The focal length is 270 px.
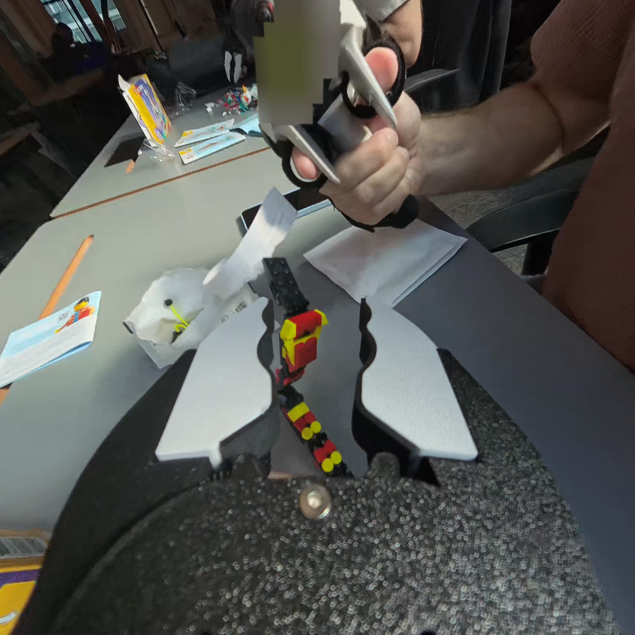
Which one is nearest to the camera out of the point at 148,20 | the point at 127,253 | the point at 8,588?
the point at 8,588

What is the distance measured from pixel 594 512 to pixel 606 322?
13.8 cm

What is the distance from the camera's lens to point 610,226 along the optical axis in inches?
7.93

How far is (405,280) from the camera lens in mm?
294

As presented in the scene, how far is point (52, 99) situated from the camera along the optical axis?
2852 millimetres

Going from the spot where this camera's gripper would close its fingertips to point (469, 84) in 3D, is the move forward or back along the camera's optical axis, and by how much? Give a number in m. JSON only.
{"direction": "forward", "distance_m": 0.761}

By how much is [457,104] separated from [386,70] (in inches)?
43.07

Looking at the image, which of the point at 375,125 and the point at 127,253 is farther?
the point at 127,253

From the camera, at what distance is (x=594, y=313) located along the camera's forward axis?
21.7 centimetres

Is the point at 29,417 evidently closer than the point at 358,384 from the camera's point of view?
No

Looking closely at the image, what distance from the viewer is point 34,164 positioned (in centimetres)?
279.3

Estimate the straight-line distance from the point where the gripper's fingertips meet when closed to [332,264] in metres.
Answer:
0.193

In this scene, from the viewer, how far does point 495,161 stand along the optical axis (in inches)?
11.87

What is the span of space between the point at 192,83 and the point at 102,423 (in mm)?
1477

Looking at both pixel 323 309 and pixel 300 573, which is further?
pixel 323 309

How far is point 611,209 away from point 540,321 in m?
0.095

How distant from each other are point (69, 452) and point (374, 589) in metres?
0.328

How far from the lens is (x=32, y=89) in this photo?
10.979ft

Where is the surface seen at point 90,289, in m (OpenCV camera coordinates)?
(-0.352, -0.043, 0.412)

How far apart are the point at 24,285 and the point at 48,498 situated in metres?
0.424

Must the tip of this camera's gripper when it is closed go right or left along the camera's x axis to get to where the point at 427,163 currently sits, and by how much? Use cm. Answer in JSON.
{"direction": "right", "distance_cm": 11.4}

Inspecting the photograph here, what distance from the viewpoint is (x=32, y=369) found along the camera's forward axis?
0.325 m

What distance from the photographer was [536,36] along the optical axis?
0.278 metres

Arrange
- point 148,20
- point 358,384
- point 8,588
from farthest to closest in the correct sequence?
point 148,20
point 8,588
point 358,384

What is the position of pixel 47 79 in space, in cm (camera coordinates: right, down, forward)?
(-371.4, -327.2, 366.8)

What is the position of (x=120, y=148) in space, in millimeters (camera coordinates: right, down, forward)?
(-679, -583, 918)

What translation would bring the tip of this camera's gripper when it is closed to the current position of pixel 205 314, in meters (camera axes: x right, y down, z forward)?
(-0.089, 0.006, 0.068)
